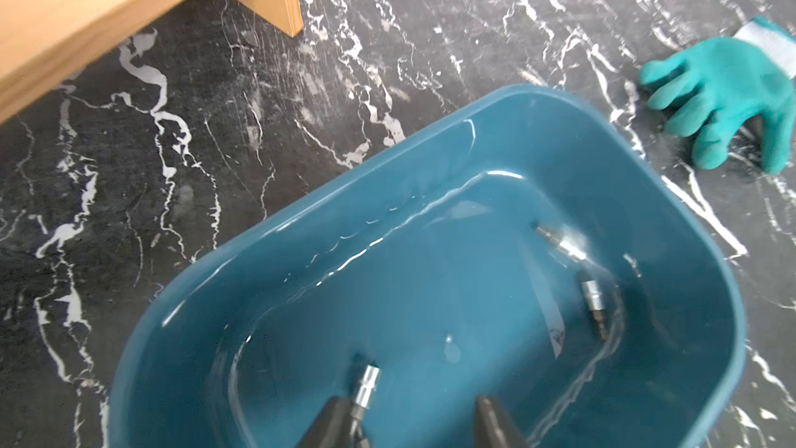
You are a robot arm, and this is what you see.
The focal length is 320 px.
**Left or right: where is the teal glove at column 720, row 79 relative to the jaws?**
Easy: right.

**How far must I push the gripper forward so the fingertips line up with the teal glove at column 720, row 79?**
The teal glove at column 720, row 79 is 24.8 centimeters ahead.

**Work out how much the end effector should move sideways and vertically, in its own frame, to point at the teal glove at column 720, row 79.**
Move the gripper 27.1 centimeters to the right and 7.2 centimeters up.

